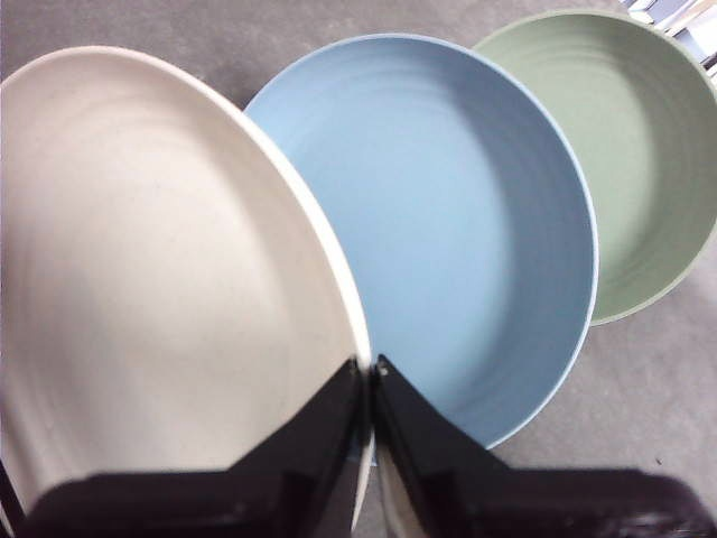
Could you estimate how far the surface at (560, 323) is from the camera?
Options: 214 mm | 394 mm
214 mm
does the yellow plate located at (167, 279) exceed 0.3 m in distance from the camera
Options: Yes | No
No
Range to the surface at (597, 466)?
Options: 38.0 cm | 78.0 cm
38.0 cm
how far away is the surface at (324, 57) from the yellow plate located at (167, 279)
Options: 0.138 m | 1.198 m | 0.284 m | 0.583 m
0.138 m
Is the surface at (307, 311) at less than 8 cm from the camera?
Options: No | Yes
No
